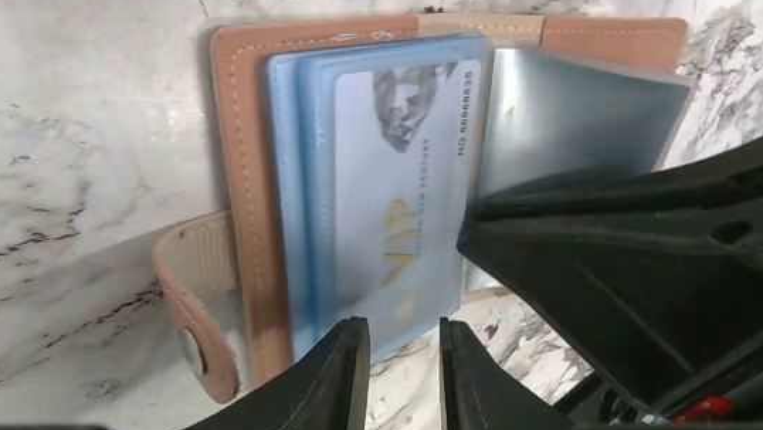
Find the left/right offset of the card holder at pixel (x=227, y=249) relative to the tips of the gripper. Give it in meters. Roughly 0.044 m left for the card holder at pixel (x=227, y=249).
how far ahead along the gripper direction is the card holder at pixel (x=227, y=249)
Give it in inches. About 0.4 in.
